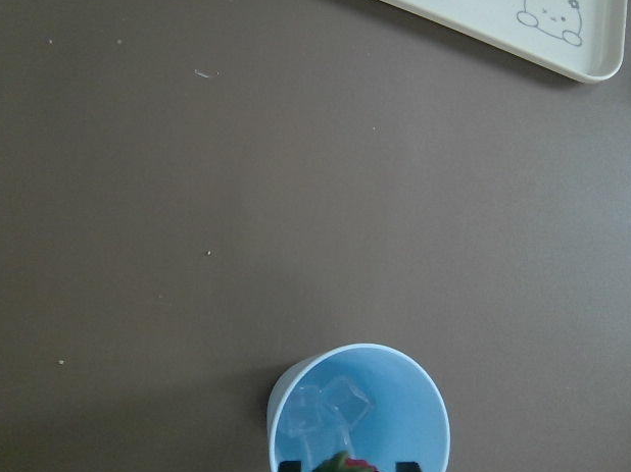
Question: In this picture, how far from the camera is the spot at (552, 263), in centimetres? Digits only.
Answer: 32.8

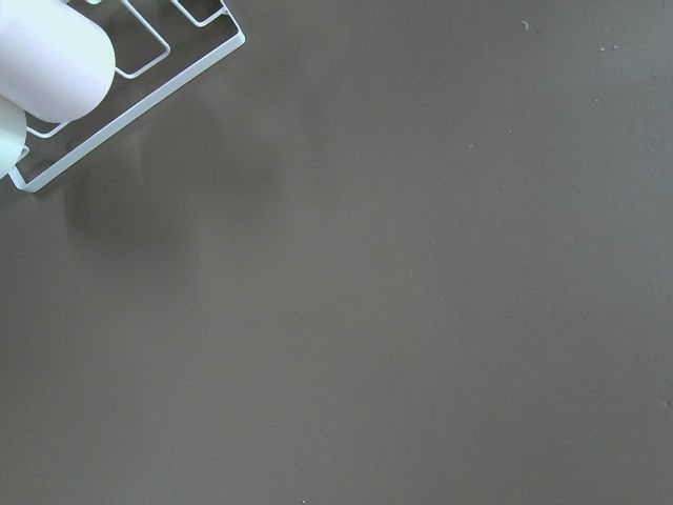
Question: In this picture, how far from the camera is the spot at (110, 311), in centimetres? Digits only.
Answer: 40.4

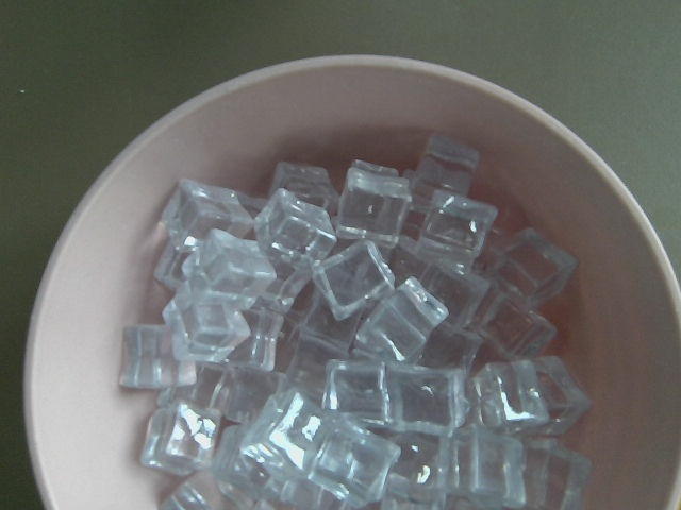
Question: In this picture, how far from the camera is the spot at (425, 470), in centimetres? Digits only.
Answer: 17.7

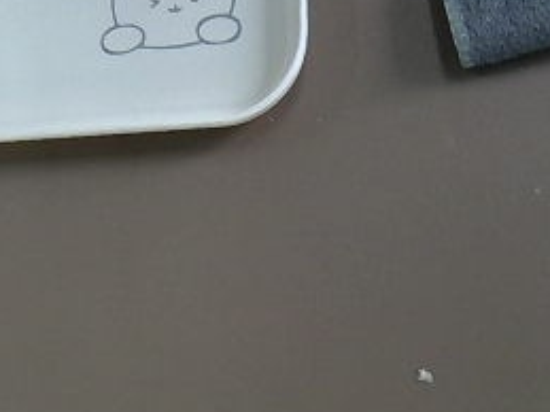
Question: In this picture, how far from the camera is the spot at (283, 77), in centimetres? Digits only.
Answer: 38.4

